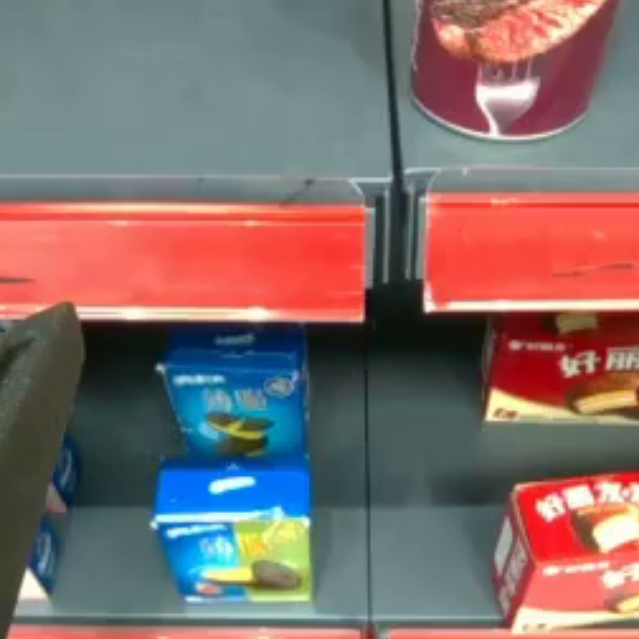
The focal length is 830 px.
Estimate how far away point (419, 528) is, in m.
0.601
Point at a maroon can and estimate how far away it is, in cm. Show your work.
Location: (523, 11)
Endpoints: (417, 21), (612, 21)
Size in pixels = 612 − 417 = 195 px
Physical size ≈ 5.9 cm
Distance = focal length × physical size / size in pixels = 830 × 5.9 / 195 = 25.1 cm
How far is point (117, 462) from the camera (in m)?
0.619
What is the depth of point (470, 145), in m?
0.274
